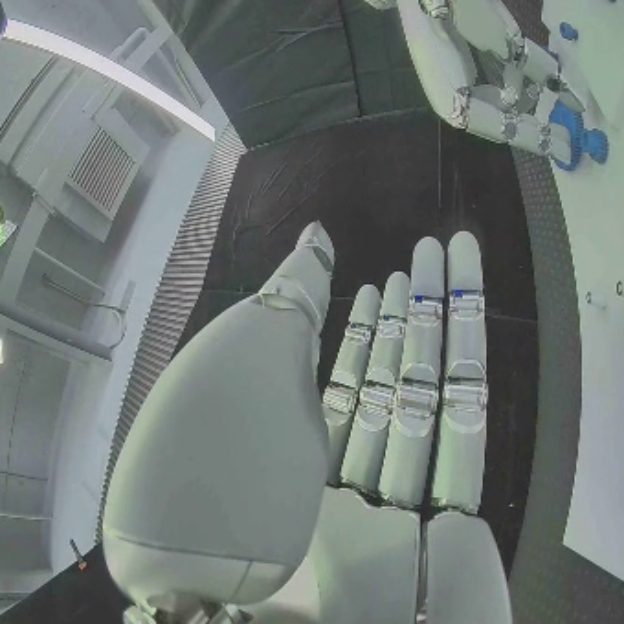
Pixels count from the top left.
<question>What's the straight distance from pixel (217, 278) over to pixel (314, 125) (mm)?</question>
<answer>810 millimetres</answer>
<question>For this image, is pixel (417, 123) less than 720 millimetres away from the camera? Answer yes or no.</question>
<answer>no</answer>
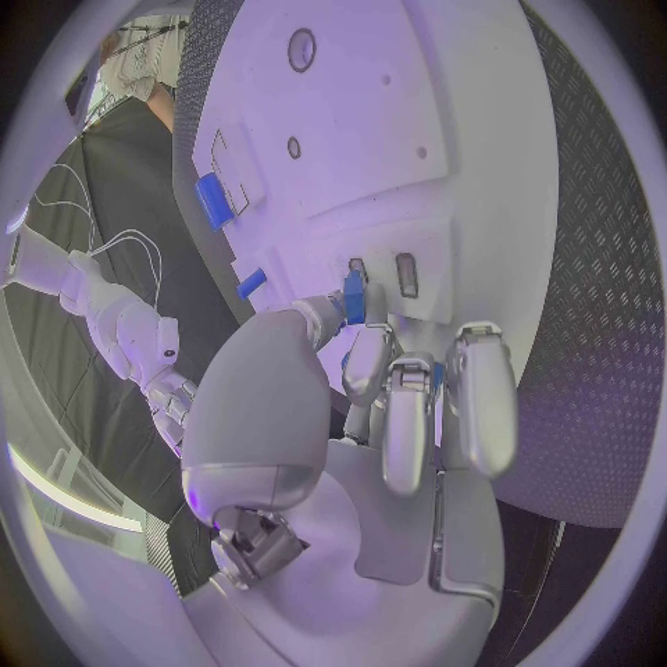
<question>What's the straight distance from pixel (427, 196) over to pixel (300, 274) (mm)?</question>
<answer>137 millimetres</answer>
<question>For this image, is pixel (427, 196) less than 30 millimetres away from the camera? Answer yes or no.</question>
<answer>no</answer>
